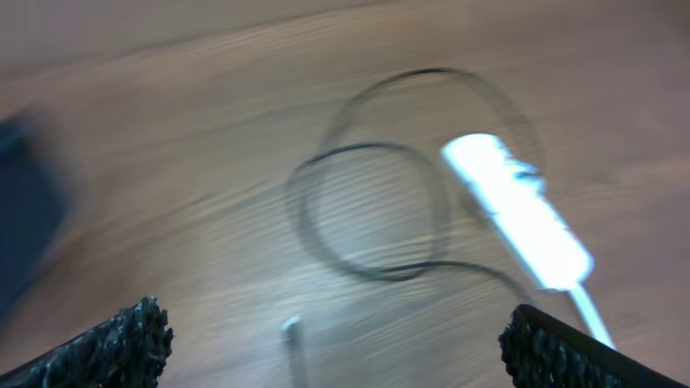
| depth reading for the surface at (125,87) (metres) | 0.485 |
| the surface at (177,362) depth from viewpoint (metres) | 0.368 |
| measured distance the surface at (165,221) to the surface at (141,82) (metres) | 0.213 |
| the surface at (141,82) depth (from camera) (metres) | 0.488 |
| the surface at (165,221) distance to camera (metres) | 0.420 |
